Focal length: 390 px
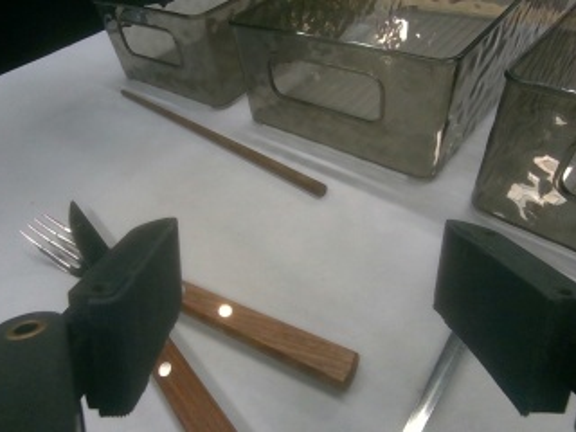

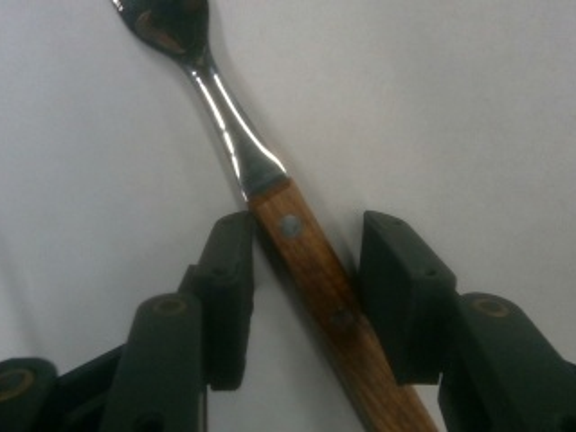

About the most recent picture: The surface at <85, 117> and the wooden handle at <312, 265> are 0.074 m apart.
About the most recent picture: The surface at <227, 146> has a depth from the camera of 0.107 m.
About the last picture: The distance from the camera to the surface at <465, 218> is 0.113 m.
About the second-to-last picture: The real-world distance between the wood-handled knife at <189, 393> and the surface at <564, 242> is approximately 0.185 m.
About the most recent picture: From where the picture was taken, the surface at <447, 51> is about 0.110 m away.
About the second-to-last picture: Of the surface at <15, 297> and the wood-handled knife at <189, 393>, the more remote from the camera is the surface at <15, 297>.
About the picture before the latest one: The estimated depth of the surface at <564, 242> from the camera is 0.191 m.
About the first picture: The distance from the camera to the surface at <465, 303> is 0.089 m.
